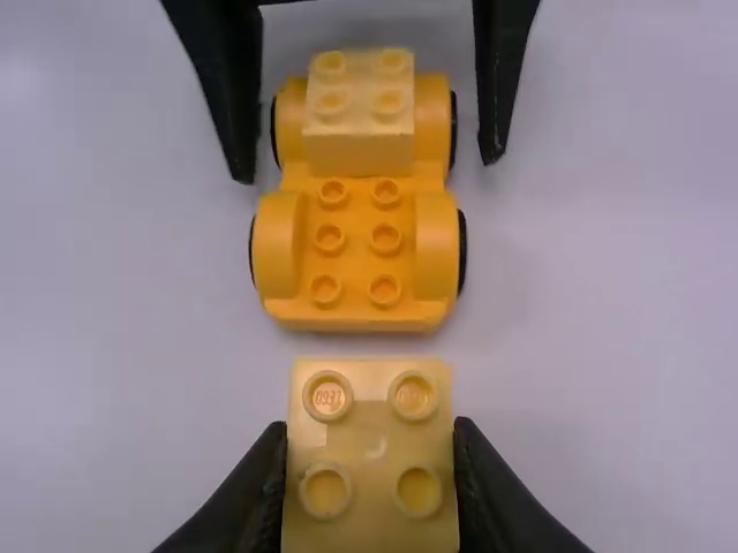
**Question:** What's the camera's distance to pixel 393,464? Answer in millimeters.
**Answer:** Approximately 84 mm.

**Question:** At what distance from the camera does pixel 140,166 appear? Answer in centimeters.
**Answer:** Depth: 17.5 cm.

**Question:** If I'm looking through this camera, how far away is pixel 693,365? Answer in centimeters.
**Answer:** 13.1 cm or so.

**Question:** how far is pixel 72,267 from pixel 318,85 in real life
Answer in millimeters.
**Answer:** Looks like 107 mm.

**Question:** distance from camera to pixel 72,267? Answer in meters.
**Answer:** Looks like 0.157 m.

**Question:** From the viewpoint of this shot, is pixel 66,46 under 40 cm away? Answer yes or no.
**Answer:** Yes.

